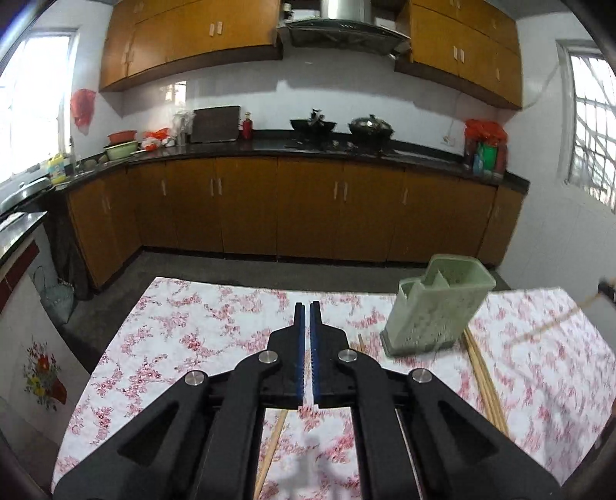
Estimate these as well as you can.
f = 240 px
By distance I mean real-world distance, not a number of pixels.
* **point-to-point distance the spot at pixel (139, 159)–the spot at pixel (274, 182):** 1.02 m
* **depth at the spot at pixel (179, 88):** 1.51 m
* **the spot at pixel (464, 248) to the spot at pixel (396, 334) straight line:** 1.67 m
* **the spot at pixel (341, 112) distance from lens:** 1.64 m
